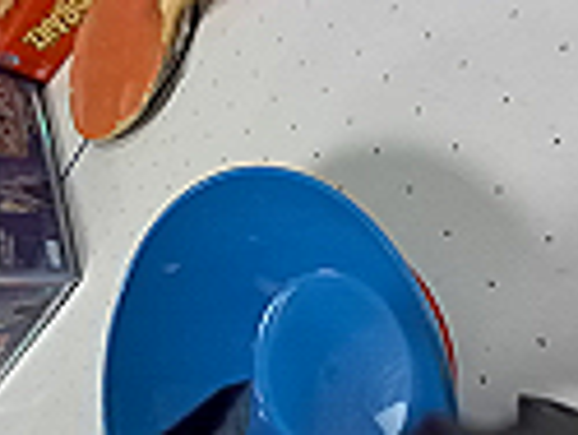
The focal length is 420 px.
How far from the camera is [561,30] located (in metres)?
0.148

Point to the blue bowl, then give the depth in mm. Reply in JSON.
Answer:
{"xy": [219, 279], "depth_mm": 198}

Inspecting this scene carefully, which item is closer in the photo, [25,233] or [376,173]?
[376,173]

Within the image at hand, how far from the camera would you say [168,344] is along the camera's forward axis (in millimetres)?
199

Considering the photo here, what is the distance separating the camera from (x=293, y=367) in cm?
18.4

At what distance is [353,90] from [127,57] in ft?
0.656

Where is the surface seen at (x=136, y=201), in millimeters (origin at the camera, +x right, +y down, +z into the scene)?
(-112, -12, 317)

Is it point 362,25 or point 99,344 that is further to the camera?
point 99,344

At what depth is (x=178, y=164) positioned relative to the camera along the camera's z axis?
29.0cm

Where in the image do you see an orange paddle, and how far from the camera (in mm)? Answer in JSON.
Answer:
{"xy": [122, 62], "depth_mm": 325}

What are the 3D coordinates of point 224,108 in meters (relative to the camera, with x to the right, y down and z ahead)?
(-0.040, -0.069, 0.266)

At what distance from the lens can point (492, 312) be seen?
5.92 inches

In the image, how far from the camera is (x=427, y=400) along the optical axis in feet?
0.433

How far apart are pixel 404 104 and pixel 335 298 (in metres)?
0.092

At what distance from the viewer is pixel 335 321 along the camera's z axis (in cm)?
18.0

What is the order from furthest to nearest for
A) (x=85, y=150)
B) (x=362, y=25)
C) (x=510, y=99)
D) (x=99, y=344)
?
(x=85, y=150) > (x=99, y=344) > (x=362, y=25) > (x=510, y=99)

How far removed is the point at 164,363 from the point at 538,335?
15.8 centimetres

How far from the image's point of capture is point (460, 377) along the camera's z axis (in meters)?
0.154
